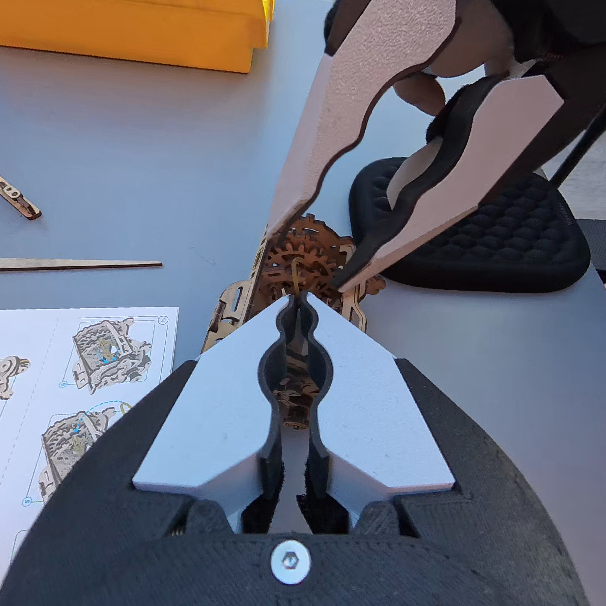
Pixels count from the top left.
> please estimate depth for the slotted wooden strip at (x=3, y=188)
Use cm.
around 25 centimeters
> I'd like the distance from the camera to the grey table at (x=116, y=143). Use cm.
around 30 centimeters
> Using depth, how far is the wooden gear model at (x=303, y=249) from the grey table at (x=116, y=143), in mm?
around 239 millimeters
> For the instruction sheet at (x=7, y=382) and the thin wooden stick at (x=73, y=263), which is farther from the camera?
the thin wooden stick
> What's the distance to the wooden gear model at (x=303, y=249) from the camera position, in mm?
around 159 millimeters
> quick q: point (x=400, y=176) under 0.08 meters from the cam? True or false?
false
